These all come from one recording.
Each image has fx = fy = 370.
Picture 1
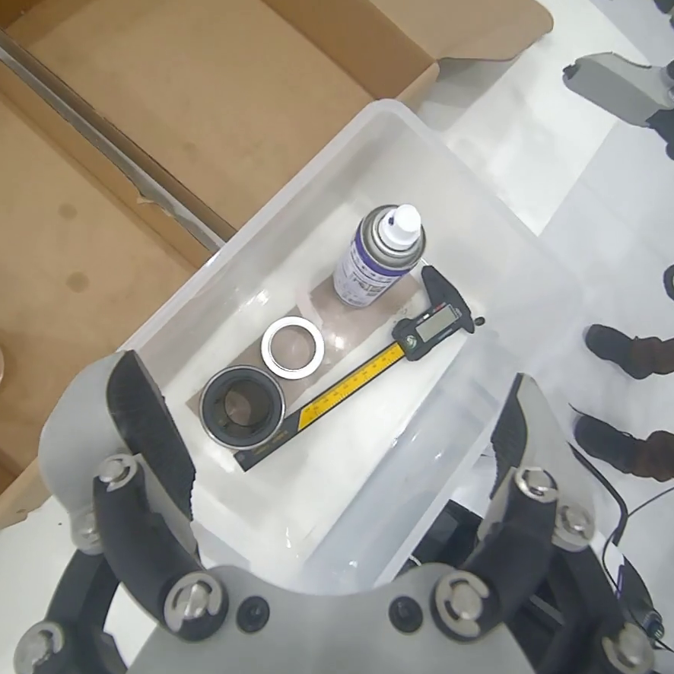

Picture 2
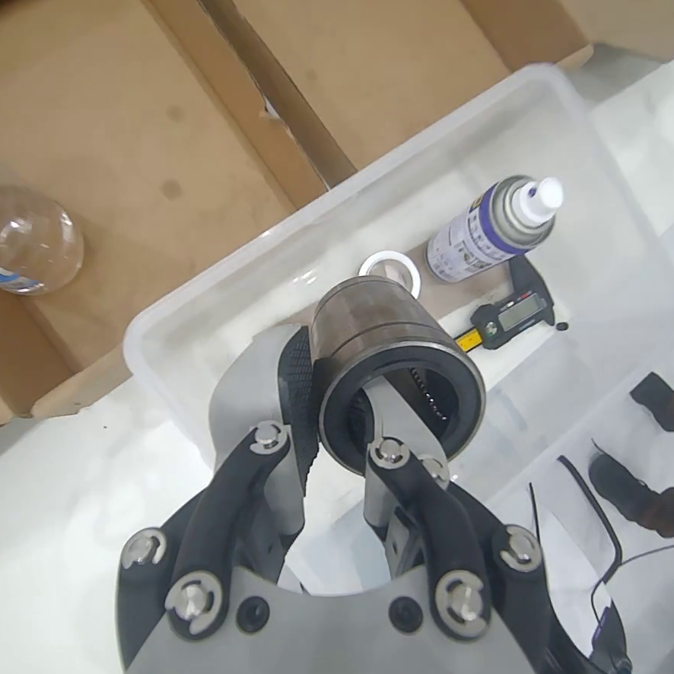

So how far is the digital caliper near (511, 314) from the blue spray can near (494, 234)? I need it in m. About 0.105 m, straight-line.
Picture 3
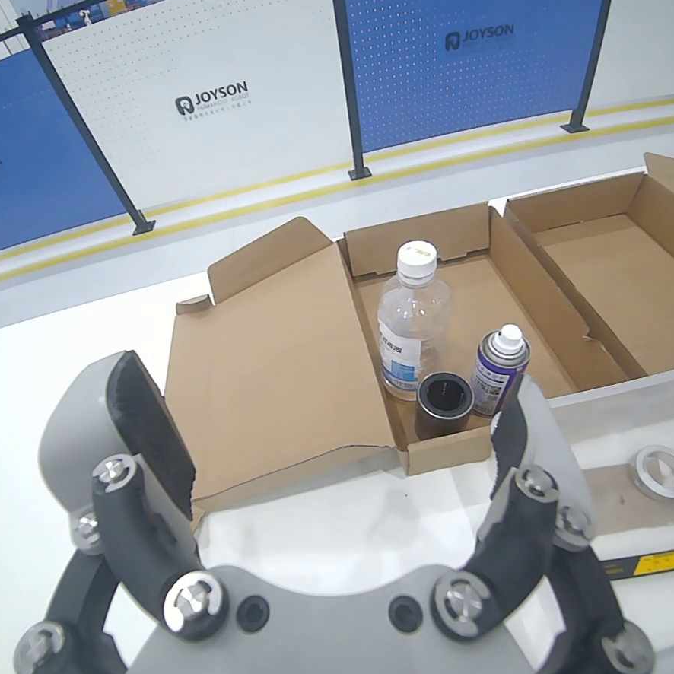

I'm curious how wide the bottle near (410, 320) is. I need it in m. Just about 0.059 m.
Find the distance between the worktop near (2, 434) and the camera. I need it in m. 0.481 m.
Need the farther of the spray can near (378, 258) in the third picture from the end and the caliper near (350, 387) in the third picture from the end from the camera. The caliper is farther.
